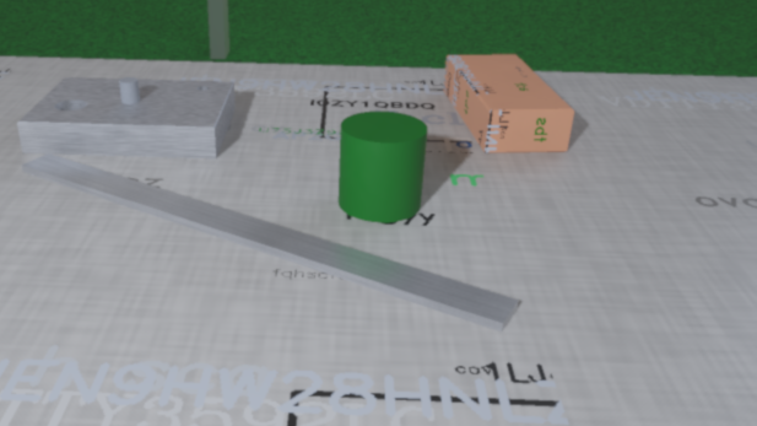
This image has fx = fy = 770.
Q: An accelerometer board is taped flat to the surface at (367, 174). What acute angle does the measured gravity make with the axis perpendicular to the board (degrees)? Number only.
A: 90
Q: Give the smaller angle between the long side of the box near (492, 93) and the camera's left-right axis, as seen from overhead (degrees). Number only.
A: 82
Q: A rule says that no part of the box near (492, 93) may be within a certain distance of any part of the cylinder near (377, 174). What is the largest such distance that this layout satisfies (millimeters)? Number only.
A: 54
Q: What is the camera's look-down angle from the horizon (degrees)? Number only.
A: 28
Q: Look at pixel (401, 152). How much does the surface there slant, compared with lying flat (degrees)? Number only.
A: 90
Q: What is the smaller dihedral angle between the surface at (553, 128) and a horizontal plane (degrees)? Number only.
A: 90
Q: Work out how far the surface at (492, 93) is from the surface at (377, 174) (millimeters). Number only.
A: 105
